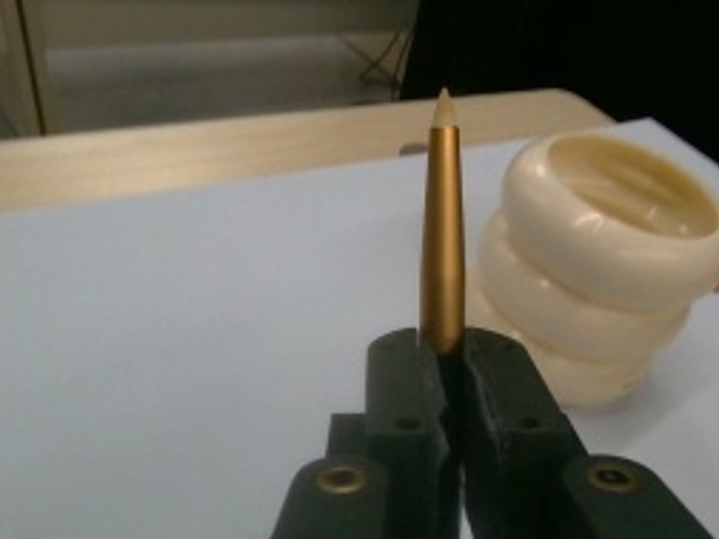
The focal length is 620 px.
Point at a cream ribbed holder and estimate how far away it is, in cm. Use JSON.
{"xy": [606, 249], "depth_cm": 23.5}
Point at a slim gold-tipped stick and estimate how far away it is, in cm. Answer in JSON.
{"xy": [443, 263], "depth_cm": 8.6}
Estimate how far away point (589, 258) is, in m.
0.24
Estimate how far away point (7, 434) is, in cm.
22.7
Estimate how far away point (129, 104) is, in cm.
159.3
